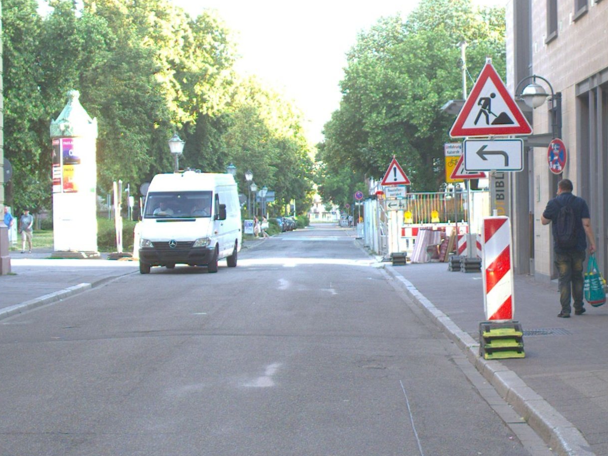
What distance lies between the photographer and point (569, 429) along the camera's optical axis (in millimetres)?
11494

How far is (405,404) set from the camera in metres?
13.6

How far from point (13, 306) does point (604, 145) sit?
9.77m

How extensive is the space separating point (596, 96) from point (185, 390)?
14.7m

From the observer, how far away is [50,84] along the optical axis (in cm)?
7489

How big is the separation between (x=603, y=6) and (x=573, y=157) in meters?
3.35

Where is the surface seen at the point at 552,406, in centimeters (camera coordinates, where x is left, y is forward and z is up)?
(-185, 1271, -132)

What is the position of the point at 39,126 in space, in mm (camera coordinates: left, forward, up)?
(11260, 72875, 4277)

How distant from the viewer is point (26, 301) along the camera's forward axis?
28217 millimetres

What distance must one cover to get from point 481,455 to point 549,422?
4.14ft

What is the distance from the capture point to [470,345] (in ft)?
64.4

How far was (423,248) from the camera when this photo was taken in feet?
165

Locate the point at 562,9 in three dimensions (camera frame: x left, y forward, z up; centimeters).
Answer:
(-475, 3129, 398)

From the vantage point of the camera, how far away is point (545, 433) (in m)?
12.1

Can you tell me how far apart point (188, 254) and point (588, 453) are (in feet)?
100

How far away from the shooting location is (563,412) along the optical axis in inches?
492

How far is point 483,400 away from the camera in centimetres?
1426
